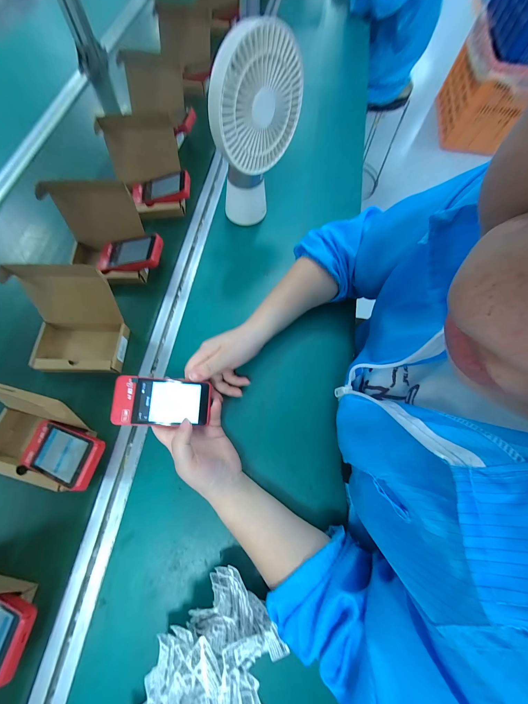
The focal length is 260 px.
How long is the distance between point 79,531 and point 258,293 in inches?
18.07

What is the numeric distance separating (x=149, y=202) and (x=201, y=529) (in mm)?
584

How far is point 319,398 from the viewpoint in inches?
15.86

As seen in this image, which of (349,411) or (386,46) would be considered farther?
(386,46)

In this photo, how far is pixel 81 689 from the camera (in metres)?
0.267

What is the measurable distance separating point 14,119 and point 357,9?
1285 millimetres

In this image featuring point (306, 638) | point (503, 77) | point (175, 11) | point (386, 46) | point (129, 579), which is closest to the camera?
point (306, 638)

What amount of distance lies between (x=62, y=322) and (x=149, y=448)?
26.4cm

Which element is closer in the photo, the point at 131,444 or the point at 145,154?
the point at 131,444

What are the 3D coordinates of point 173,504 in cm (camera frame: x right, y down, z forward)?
(-12.5, 21.1, 33.7)

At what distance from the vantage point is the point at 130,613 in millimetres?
289

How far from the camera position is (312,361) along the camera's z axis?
1.405 feet

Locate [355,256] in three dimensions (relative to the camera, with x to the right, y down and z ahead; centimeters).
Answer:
(13.2, -13.7, 38.6)

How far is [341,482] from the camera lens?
35.8 cm

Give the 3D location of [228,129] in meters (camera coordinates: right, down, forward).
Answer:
(-0.048, -0.286, 0.343)

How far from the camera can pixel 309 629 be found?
0.239 m

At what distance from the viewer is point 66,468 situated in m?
0.306

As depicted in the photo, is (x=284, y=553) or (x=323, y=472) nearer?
(x=284, y=553)

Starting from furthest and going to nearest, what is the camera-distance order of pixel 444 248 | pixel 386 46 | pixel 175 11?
pixel 386 46 > pixel 175 11 > pixel 444 248

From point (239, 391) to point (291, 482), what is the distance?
14.5 cm

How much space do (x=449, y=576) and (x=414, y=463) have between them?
0.072 m

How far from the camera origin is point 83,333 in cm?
43.5

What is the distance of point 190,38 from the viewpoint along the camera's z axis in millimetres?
891
